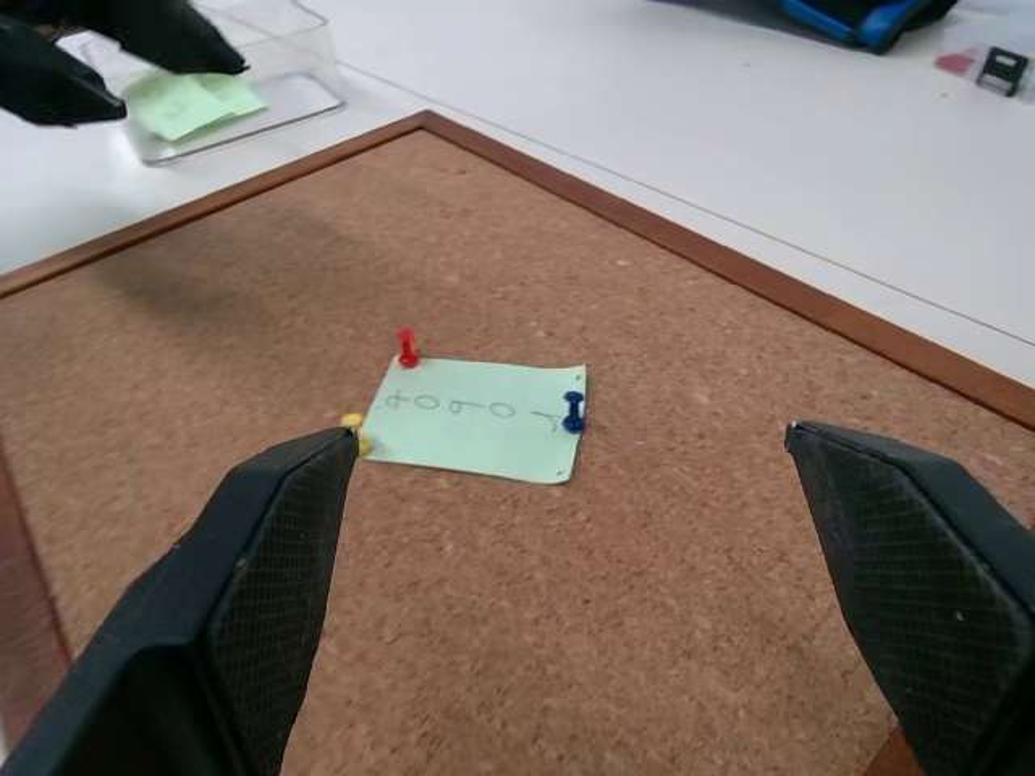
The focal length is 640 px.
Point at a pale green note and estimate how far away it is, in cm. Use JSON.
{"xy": [464, 416], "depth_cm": 22.5}
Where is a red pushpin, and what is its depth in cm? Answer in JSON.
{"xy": [408, 354], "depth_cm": 24.4}
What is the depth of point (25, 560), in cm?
19.4
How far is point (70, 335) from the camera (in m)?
0.275
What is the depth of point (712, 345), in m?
0.242
